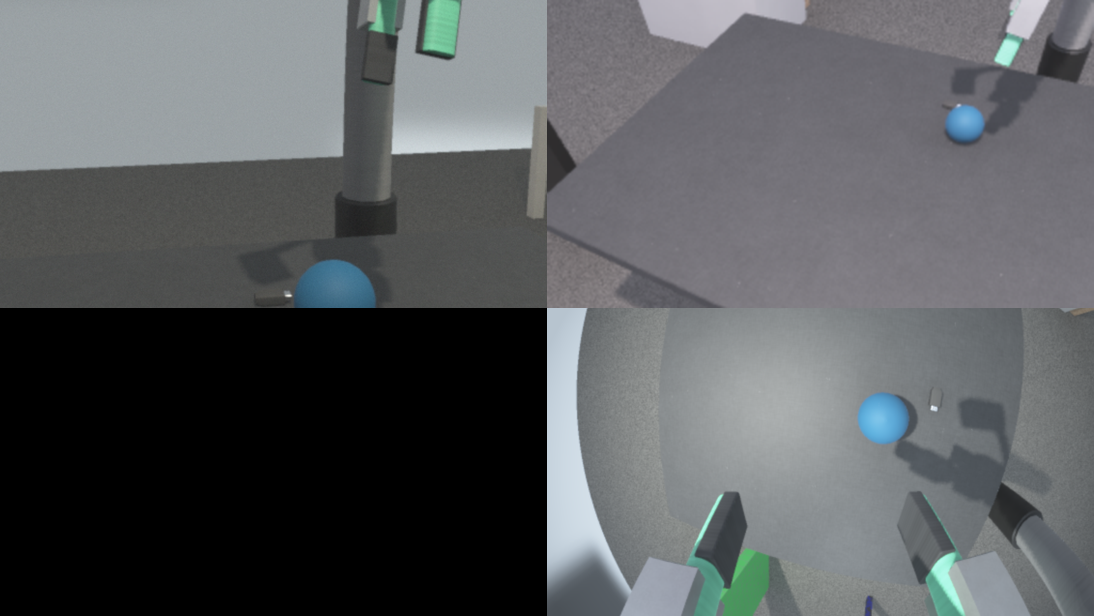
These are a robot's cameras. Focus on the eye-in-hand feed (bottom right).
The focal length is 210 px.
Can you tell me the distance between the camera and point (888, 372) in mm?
274

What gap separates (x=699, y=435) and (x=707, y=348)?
169 millimetres

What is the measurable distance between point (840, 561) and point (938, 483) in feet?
0.74

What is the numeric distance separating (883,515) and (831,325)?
309 millimetres

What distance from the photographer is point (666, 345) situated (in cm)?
32.9

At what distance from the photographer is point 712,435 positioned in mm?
360

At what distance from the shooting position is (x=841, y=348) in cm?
27.8

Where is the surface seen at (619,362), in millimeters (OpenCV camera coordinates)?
(-2072, -1062, 1320)

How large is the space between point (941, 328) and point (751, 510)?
0.45 meters

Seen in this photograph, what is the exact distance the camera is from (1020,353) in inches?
8.20

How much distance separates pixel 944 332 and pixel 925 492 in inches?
9.82

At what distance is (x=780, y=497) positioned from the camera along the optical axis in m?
0.36

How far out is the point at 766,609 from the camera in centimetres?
169.1

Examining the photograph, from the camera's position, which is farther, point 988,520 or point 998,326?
point 988,520

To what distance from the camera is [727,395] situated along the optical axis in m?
0.33

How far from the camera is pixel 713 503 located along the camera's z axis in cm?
40.4

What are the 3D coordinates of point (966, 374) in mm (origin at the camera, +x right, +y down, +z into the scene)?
(217, -131, 247)

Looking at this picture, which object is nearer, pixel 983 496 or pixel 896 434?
pixel 896 434

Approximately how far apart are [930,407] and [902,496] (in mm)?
143

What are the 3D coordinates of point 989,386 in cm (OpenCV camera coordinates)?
(26.0, -11.7, 24.2)

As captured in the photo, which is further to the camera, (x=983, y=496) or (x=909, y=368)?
(x=983, y=496)
